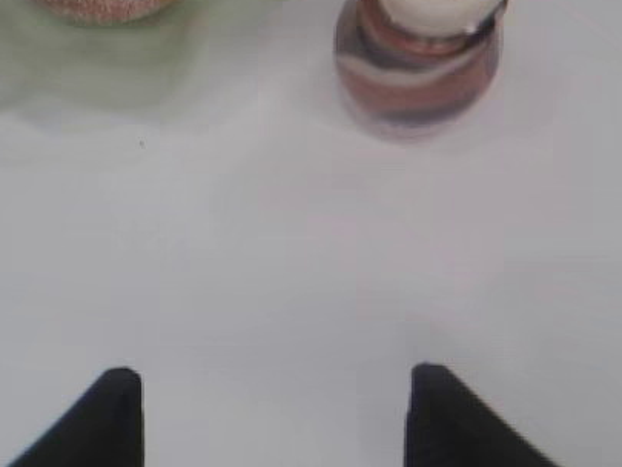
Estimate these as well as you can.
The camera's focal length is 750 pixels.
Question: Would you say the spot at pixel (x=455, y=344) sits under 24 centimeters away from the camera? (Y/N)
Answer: N

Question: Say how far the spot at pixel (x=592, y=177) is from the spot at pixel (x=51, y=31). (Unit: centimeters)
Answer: 24.8

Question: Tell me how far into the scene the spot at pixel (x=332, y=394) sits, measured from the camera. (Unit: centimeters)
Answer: 33.7

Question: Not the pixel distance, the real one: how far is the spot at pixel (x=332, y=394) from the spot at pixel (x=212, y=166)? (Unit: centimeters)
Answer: 11.5

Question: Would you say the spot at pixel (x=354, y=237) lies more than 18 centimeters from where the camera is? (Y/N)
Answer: Y

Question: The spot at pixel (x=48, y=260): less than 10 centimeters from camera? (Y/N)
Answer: N

